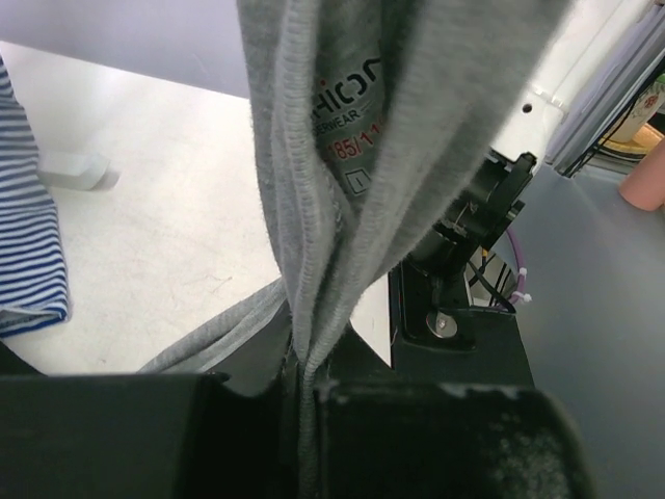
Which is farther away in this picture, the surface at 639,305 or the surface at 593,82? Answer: The surface at 593,82 sits farther back.
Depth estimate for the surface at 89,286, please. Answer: Approximately 33.2 cm.
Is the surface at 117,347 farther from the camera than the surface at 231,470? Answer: yes
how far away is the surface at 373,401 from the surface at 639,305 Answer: It's about 56.8 cm.
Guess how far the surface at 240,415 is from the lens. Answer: Roughly 4.4 cm from the viewpoint.
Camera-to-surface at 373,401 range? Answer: About 3.3 cm from the camera.
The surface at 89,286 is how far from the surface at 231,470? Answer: Straight line: 34.2 cm.
